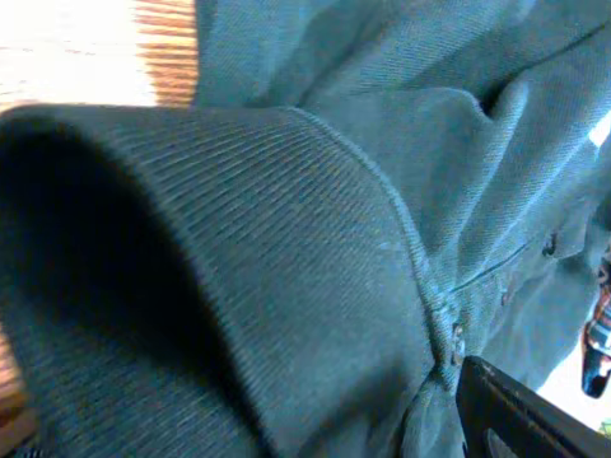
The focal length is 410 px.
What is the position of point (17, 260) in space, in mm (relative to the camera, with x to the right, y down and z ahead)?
(-46, 5, 65)

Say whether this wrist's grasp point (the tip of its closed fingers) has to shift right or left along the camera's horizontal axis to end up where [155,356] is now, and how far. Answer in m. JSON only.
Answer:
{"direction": "left", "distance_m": 0.022}

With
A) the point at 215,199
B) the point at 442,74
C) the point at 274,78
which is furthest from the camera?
the point at 442,74

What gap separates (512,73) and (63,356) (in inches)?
6.29

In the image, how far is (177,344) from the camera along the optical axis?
6.9cm

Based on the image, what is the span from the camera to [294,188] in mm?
75

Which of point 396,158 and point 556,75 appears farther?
point 556,75

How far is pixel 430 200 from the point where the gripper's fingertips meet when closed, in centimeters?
6.1

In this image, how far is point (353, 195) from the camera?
0.280 ft

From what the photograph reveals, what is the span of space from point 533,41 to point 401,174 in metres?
0.09

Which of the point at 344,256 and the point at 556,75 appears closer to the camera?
the point at 344,256

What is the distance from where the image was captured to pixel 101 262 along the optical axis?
0.07 metres

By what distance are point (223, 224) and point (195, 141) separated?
0.044ft

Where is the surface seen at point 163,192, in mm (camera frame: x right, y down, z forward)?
(-20, -5, 58)

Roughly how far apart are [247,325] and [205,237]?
16mm

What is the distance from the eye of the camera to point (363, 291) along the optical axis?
0.09 metres

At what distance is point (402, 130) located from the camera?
0.379ft

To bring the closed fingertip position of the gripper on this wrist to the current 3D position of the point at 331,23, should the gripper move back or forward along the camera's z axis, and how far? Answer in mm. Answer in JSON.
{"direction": "forward", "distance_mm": 23}

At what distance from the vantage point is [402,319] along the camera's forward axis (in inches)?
3.91

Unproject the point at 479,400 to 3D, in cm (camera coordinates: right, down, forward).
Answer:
(3.6, 3.5, 8.5)

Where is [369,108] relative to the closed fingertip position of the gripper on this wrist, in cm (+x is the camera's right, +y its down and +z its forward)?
(2.0, -6.6, 1.7)

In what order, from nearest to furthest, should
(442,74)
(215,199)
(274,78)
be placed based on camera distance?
(215,199), (274,78), (442,74)

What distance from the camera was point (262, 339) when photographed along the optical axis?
0.07 m

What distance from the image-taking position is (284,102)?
11.0cm

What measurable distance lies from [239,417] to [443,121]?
0.10 metres

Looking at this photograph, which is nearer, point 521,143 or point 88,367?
point 88,367

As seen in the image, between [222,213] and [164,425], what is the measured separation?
0.117 ft
